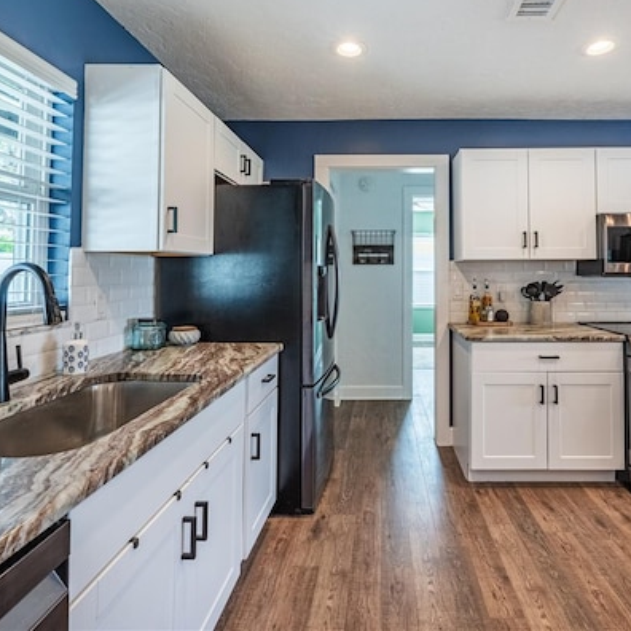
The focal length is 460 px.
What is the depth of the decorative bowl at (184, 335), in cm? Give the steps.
Edges: (168, 335), (201, 335)
True size ≈ 16.1 cm
Size in the image = 201 - 168 = 33 px
Depth = focal length * true size / size in the image = 460 * 16.1 / 33 = 224.4 cm
